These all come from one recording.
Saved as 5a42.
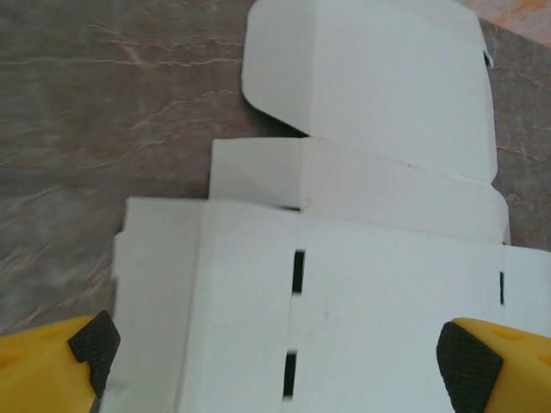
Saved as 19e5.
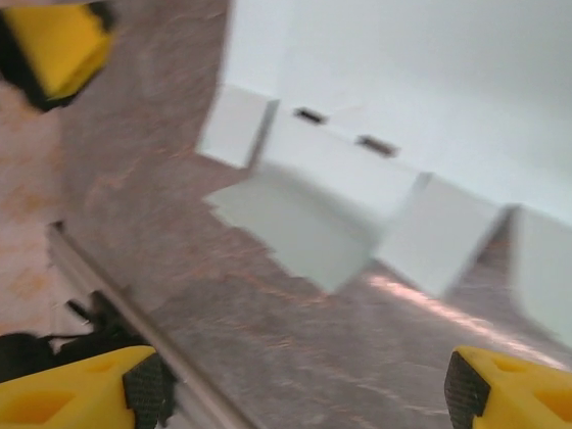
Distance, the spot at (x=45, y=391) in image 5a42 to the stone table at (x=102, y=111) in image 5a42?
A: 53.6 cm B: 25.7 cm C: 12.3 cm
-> C
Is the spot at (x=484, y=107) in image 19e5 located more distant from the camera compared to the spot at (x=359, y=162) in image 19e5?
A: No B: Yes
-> A
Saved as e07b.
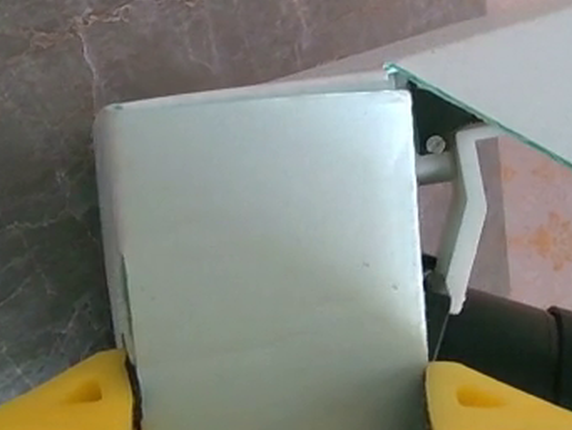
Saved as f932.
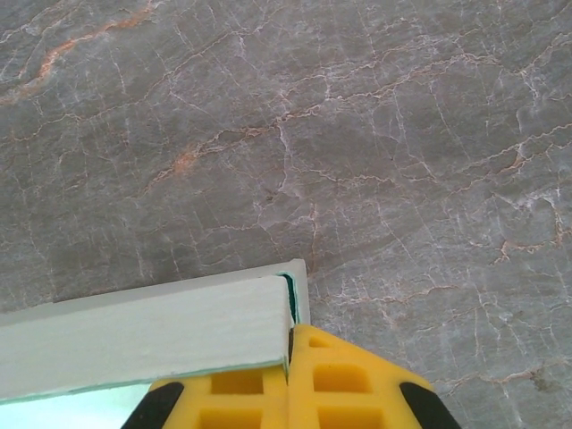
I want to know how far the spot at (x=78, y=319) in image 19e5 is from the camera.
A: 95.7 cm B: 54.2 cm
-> B
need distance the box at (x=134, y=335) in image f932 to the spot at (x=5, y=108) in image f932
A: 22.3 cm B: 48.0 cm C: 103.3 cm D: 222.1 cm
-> A
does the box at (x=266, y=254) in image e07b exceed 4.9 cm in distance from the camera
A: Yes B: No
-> A
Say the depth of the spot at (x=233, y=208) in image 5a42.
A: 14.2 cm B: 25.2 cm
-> A
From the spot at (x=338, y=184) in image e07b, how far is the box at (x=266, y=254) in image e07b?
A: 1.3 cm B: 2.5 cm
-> A
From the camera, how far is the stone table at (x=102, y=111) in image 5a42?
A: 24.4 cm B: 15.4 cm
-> B
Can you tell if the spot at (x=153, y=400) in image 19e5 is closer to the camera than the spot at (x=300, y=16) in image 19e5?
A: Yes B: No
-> A
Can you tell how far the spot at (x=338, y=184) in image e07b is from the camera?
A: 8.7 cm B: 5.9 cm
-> A
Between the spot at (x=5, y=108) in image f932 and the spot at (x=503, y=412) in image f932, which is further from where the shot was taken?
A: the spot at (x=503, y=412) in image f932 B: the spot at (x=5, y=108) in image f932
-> B
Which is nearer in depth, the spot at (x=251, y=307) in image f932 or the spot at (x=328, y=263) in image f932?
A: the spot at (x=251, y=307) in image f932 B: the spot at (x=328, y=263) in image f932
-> A
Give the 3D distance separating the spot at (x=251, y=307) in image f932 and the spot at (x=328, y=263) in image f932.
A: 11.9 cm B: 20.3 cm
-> A
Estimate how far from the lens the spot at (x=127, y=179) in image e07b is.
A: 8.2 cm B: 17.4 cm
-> A
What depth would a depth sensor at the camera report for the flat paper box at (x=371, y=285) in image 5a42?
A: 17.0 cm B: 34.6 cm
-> A
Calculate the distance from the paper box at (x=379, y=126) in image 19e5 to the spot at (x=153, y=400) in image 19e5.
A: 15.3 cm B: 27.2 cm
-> A
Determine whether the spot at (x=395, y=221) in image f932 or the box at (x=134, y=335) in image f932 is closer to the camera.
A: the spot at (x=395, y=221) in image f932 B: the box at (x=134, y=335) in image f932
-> B
